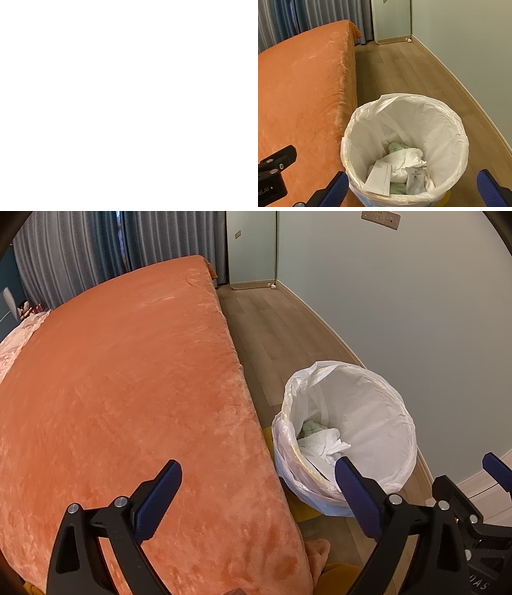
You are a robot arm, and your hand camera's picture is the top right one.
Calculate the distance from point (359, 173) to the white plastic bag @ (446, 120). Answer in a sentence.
The distance of point (359, 173) from the white plastic bag @ (446, 120) is about 0.226 m.
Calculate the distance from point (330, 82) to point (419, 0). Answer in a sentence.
The distance of point (330, 82) from point (419, 0) is about 1.550 m.
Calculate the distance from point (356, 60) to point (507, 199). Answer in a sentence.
The distance of point (356, 60) from point (507, 199) is about 1.753 m.
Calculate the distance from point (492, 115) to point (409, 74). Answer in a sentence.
The distance of point (492, 115) from point (409, 74) is about 0.780 m.
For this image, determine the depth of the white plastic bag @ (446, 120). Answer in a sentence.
The white plastic bag @ (446, 120) has a depth from the camera of 0.340 m.
